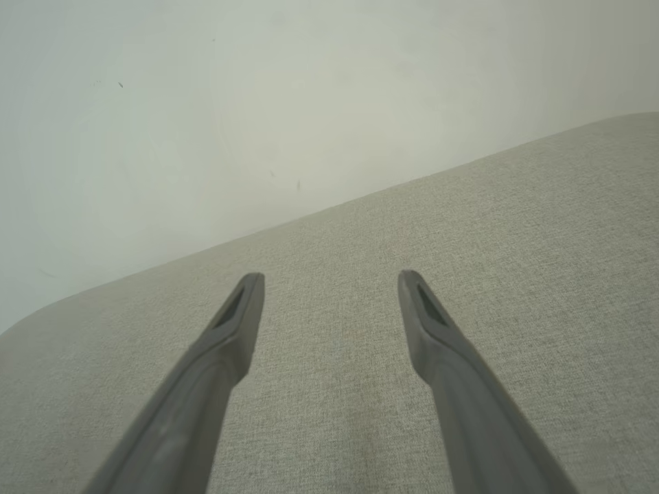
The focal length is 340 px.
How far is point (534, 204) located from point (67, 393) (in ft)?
1.460

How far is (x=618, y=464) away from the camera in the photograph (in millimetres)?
121

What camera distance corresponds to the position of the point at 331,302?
0.262m

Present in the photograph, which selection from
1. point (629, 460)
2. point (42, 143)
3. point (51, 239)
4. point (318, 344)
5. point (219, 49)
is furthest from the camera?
point (51, 239)

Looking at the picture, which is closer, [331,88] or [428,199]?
[428,199]

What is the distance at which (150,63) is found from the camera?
52.7cm

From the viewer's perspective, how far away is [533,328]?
0.596ft

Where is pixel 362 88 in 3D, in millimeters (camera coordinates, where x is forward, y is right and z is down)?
(525, 51, -241)

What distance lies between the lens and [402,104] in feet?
1.743

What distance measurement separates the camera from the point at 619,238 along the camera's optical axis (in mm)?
211

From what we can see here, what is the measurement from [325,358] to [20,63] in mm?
679

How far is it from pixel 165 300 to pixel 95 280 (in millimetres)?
471

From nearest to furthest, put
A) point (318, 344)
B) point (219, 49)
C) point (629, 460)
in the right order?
point (629, 460) < point (318, 344) < point (219, 49)

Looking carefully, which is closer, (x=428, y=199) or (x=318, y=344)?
(x=318, y=344)

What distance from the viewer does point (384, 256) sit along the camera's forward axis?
291mm

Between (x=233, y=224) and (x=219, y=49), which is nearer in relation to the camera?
(x=219, y=49)

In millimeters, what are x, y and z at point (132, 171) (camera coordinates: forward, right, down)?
(611, -345, -132)

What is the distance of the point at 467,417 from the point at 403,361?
0.138 m

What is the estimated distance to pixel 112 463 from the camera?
5.5 centimetres

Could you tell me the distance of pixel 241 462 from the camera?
0.595 feet

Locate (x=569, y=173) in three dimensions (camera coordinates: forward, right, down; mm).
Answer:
(302, 222, -69)

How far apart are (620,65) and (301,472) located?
0.674 m
